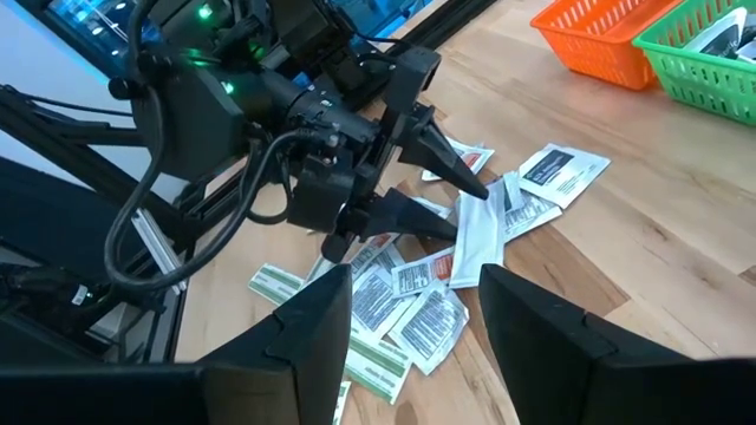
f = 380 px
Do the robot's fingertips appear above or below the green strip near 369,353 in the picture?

above

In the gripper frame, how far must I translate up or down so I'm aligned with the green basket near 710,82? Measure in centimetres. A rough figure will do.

up 5 cm

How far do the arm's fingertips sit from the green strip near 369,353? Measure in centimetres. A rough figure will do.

20 cm

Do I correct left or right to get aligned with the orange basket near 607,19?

right

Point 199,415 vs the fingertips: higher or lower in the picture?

lower

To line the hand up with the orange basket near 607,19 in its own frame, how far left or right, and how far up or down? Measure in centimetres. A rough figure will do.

right 20 cm; up 10 cm

